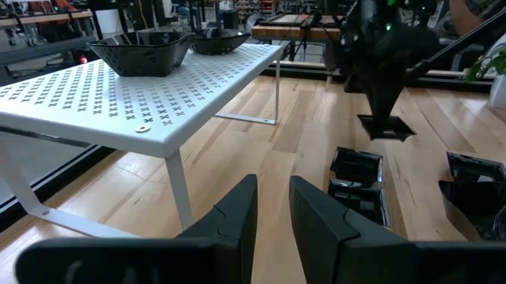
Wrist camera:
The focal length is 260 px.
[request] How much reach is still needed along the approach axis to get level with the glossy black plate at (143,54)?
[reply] 0.183m
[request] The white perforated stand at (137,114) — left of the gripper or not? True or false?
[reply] True
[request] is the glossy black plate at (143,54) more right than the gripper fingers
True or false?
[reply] False
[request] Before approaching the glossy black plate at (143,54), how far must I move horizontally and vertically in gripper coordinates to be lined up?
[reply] Left: 0.126m, up: 0.053m
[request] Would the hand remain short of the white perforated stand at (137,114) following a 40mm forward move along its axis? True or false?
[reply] True
